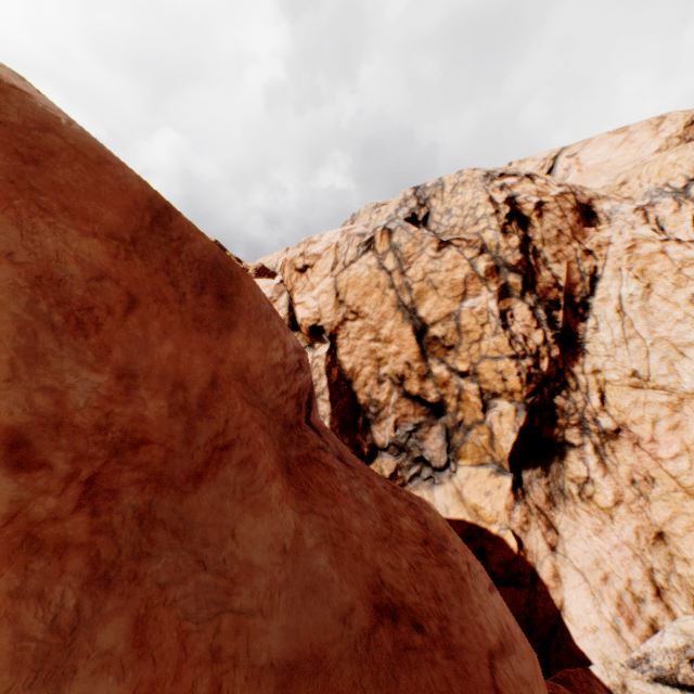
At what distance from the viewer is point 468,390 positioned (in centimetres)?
1812

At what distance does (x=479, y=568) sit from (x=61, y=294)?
4.95 m

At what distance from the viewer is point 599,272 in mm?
19359

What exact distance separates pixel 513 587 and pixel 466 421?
23.6 ft

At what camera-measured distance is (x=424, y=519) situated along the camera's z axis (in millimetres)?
4203

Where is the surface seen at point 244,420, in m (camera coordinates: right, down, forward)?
(-0.71, 0.51, 2.40)

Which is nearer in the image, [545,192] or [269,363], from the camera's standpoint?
[269,363]

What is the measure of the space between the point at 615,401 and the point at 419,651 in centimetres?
1948

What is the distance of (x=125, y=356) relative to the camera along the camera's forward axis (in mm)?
1754

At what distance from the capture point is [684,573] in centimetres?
1366

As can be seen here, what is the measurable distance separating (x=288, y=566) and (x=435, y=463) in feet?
62.5

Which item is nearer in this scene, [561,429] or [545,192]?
[561,429]

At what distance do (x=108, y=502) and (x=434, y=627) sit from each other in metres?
2.52

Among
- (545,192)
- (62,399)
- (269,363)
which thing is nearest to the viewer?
(62,399)

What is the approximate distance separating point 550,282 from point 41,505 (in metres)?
21.7

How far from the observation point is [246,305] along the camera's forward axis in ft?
9.14

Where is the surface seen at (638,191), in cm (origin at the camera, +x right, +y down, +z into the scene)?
(1917, -1024, 2284)

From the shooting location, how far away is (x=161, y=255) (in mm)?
2164

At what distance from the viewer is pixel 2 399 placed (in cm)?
117

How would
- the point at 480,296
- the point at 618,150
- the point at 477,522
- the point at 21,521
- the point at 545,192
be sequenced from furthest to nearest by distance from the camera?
the point at 618,150, the point at 545,192, the point at 480,296, the point at 477,522, the point at 21,521

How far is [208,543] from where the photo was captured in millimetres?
1840

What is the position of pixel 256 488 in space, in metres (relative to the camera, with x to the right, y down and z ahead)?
(-0.59, 0.92, 2.25)

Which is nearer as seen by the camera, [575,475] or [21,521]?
[21,521]
